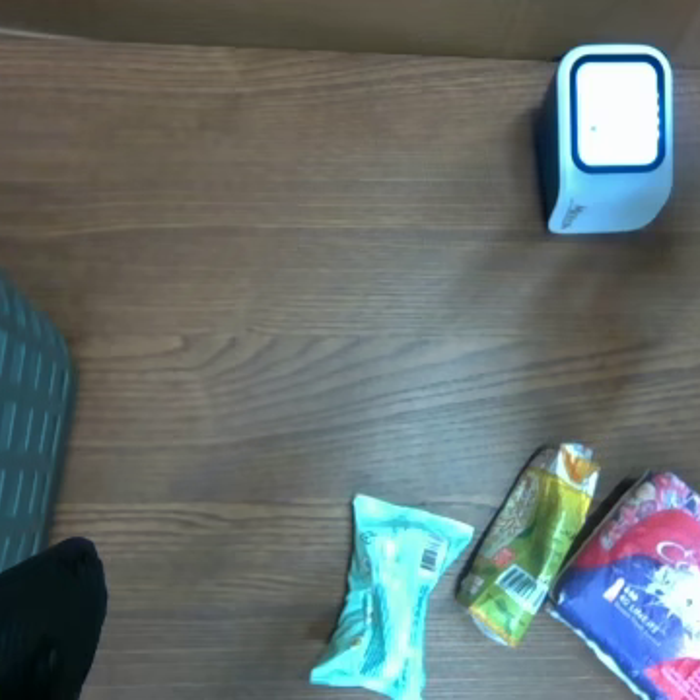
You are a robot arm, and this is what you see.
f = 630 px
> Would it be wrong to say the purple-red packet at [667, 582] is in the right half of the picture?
No.
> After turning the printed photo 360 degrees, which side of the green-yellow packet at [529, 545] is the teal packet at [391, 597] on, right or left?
Left.
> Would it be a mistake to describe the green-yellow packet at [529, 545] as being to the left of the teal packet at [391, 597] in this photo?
Yes.
